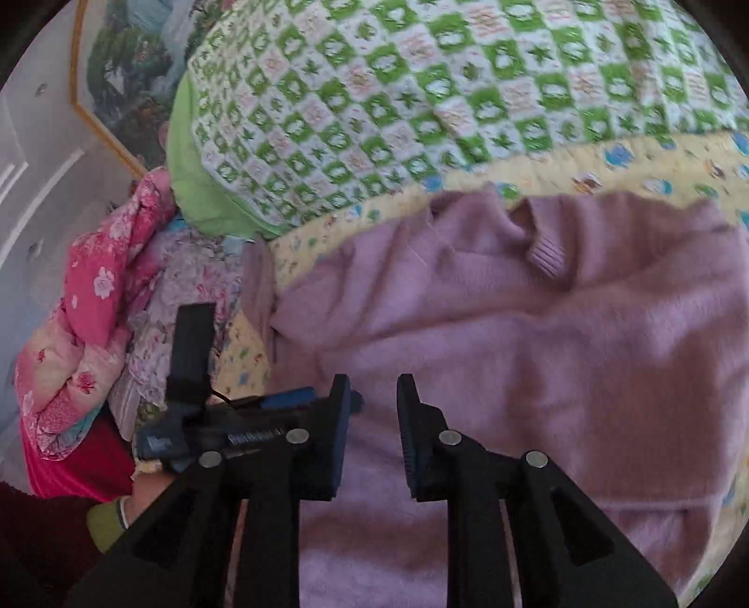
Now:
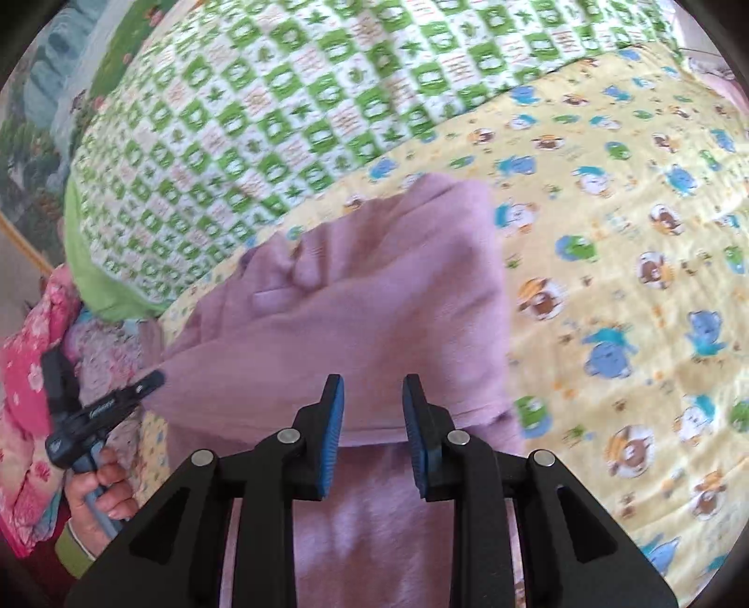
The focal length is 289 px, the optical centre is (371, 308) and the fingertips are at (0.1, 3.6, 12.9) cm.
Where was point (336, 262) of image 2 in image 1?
[594, 255]
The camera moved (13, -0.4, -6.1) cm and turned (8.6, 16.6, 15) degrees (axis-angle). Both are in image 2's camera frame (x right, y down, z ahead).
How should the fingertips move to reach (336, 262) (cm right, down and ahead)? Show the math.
In image 1: (594, 255)
Lens distortion: too large to triangulate
Estimated depth ≈ 26.5 cm
Right of the camera = (x − centre x) × depth ÷ focal length = (336 − 371) × 26.5 ÷ 289 = -3.2 cm
Down from the camera = (y − centre y) × depth ÷ focal length = (262 − 308) × 26.5 ÷ 289 = -4.2 cm
From the fingertips = (right, down, depth) − fingertips = (-3.2, -4.2, 26.5) − (0.1, 3.6, 12.9) = (-3.3, -7.8, 13.6) cm
Would closing now pinch that exact spot? no
